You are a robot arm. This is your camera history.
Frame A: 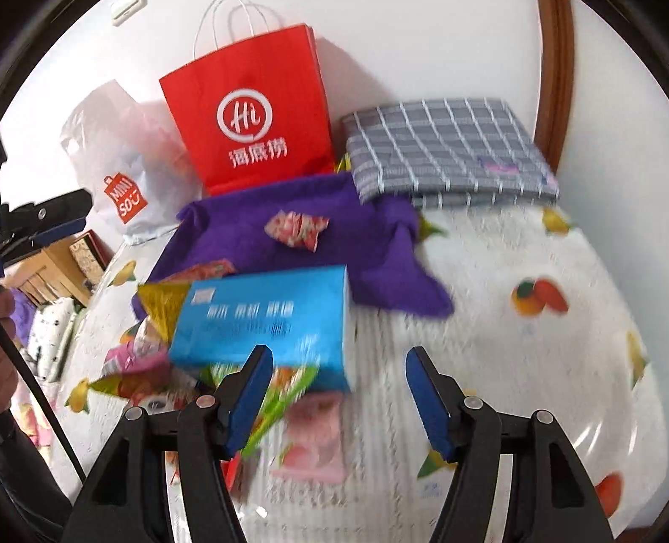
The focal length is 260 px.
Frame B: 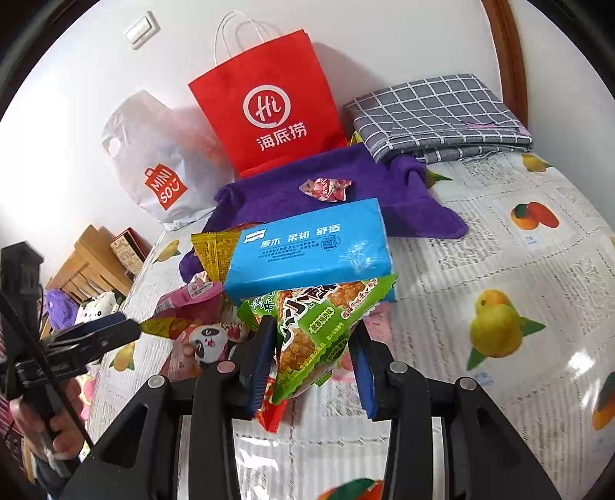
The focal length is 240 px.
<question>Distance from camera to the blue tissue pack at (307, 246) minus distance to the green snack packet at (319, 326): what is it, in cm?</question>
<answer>11.0</answer>
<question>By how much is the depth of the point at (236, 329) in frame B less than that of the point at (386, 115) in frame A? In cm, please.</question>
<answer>18.6</answer>
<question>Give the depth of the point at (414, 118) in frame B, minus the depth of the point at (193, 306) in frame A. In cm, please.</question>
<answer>12.9</answer>
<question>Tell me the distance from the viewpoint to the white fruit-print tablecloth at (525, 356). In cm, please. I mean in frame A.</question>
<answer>18.1</answer>
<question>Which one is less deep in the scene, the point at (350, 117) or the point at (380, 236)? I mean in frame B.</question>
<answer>point at (380, 236)</answer>
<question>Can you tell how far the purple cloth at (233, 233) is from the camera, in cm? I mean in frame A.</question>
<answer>37.1</answer>
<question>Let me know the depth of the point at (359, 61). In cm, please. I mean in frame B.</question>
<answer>35.7</answer>
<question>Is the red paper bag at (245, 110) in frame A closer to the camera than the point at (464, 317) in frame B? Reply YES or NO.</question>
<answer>NO</answer>
